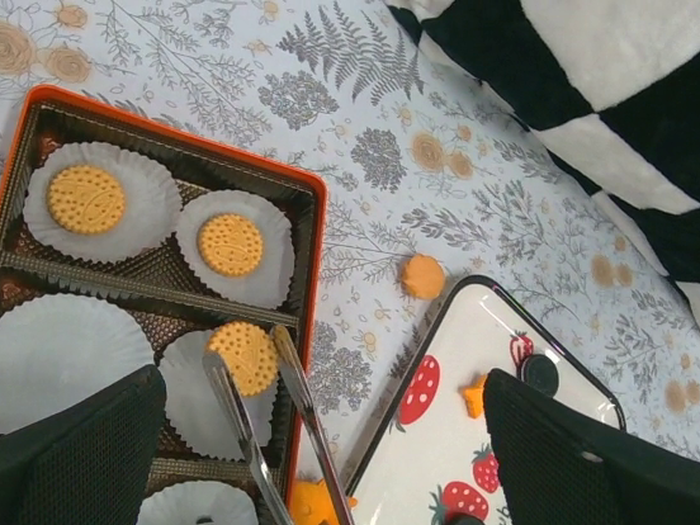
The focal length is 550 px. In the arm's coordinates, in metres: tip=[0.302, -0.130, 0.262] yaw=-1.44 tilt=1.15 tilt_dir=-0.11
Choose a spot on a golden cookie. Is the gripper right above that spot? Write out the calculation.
Golden cookie: pixel (242, 356)
Where the gripper would land: (152, 409)
Offset right in the image: about 0.036 m
Offset up in the image: about 0.031 m
Image right, in the arm's axes = (cos(yaw), sin(yaw)) = (cos(-1.44), sin(-1.44)) = (0.130, -0.991)
Image up, in the arm's axes = (-sin(yaw), cos(yaw)) = (0.991, 0.130)
Move = offset right * image right + offset up * image up = 0.036 * (0.130, -0.991) + 0.031 * (0.991, 0.130) = (0.035, -0.032) m
New position = tip + move = (0.302, -0.130) + (0.035, -0.032) = (0.337, -0.162) m
Distance to move = sqrt(0.035^2 + (-0.032)^2) = 0.047 m
Lined up (within 0.02 m)? 0.047 >= 0.02, so no
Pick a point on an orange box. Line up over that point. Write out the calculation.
Orange box: pixel (307, 254)
Where the gripper would land: (152, 409)
Offset right in the image: about 0.094 m
Offset up in the image: about 0.113 m
Image right, in the arm's axes = (cos(yaw), sin(yaw)) = (cos(-1.44), sin(-1.44)) = (0.130, -0.991)
Image up, in the arm's axes = (-sin(yaw), cos(yaw)) = (0.991, 0.130)
Move = offset right * image right + offset up * image up = 0.094 * (0.130, -0.991) + 0.113 * (0.991, 0.130) = (0.124, -0.078) m
New position = tip + move = (0.302, -0.130) + (0.124, -0.078) = (0.426, -0.208) m
Distance to move = sqrt(0.124^2 + (-0.078)^2) = 0.146 m
Lined up to begin with (within 0.02 m)? 0.146 >= 0.02, so no
